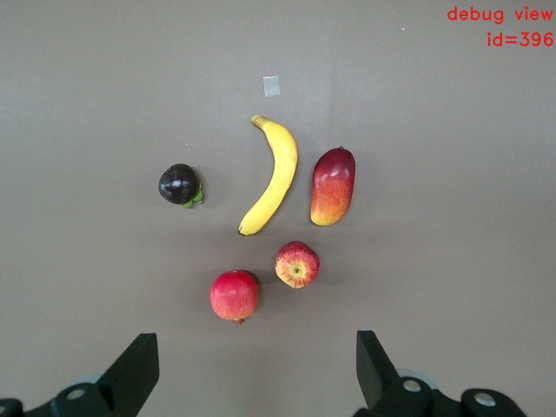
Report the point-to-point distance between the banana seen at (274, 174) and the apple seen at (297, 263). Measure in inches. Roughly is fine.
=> 6
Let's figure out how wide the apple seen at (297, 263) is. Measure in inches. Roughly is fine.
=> 3
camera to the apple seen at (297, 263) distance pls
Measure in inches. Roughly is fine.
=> 20
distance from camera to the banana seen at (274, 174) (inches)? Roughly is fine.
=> 20
